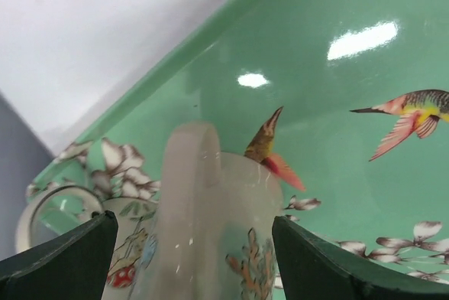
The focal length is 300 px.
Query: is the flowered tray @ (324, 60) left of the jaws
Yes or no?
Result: no
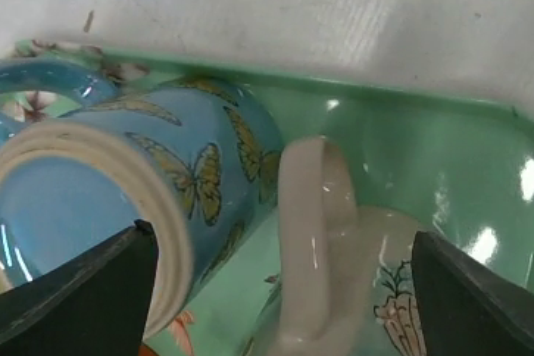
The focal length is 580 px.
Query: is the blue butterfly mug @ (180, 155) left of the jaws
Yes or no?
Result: yes
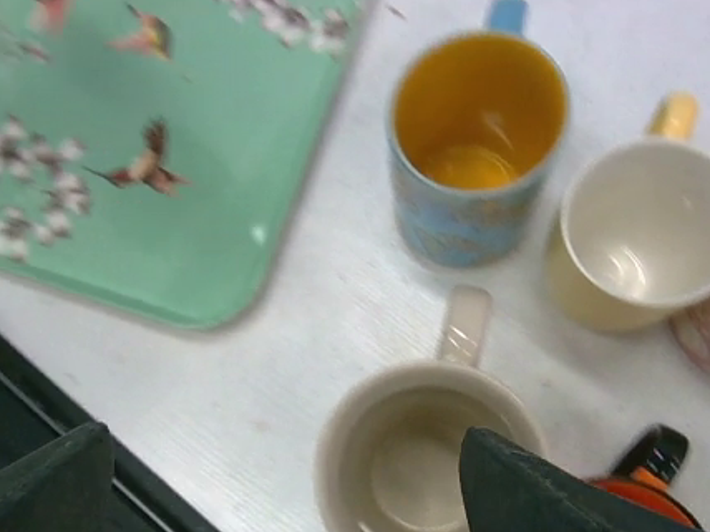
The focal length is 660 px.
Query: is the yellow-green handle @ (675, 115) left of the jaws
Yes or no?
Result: no
